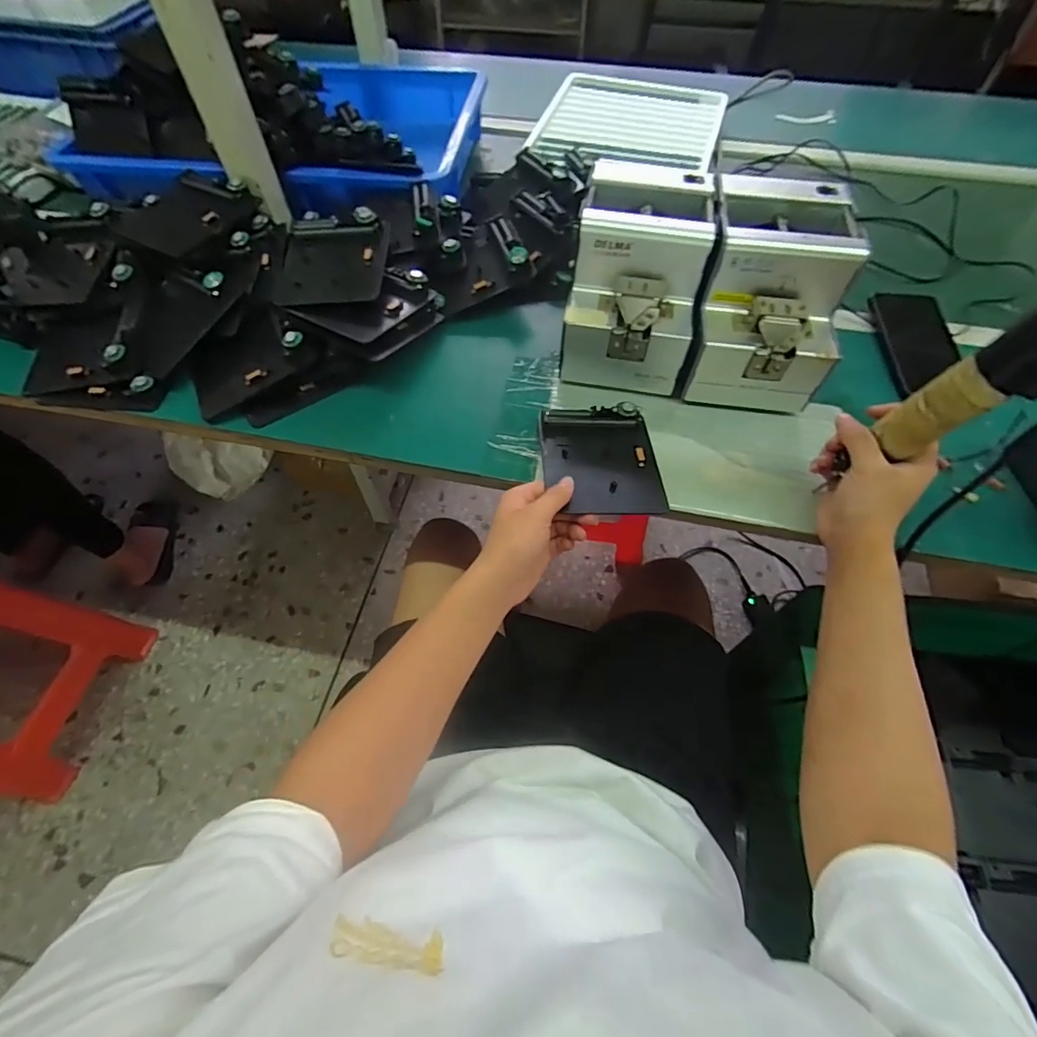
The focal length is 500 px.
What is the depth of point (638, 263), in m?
0.45
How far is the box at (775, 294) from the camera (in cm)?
50.7
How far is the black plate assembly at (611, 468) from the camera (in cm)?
47.8
